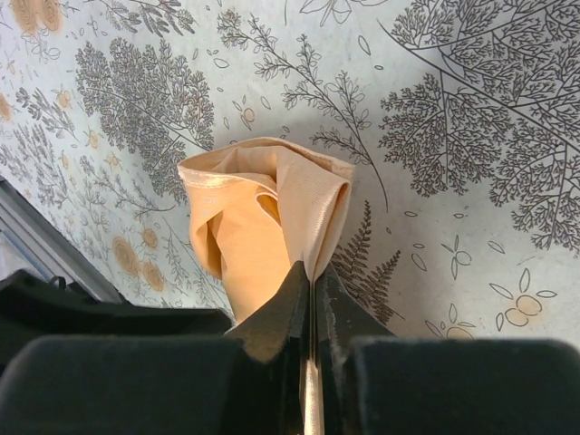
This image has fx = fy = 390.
Along the camera's viewing axis, how much farther is the spot at pixel (119, 159) than the spot at pixel (573, 53)? No need to be exact. 20 centimetres
Based on this photo, what's the distance between the spot at pixel (83, 321) and the spot at pixel (334, 151)? No need to be exact. 16 centimetres
Using depth, how far is the spot at pixel (253, 42) from the spot at pixel (150, 300)? No need to be exact. 26 centimetres
Verify: the spot at pixel (83, 321) has smaller depth from the camera than the spot at pixel (120, 184). Reply YES or NO. YES
How do the spot at pixel (150, 300) and the spot at pixel (253, 42) compare, which is closer to the camera? The spot at pixel (253, 42)
How long would a straight line from the spot at pixel (573, 53) to the spot at pixel (119, 159) be? No need to be exact. 30 centimetres
distance camera the spot at pixel (334, 151)
No need to be exact. 19 centimetres
